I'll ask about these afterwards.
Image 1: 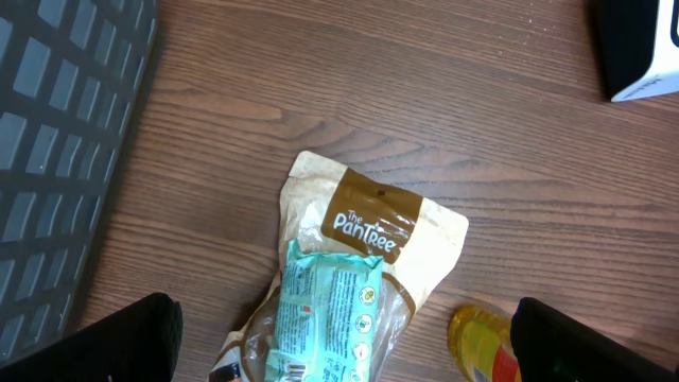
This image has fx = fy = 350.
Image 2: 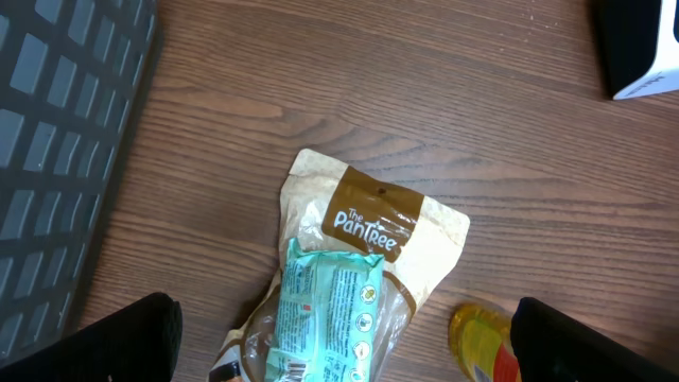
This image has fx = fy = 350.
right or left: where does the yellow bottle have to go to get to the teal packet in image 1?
left
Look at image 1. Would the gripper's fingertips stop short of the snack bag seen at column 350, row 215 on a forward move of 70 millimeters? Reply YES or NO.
YES
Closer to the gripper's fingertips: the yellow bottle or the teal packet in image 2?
teal packet
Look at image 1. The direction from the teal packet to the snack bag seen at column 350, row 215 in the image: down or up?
up
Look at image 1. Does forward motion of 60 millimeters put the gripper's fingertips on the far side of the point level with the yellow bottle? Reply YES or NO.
NO
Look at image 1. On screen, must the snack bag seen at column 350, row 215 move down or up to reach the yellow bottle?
down
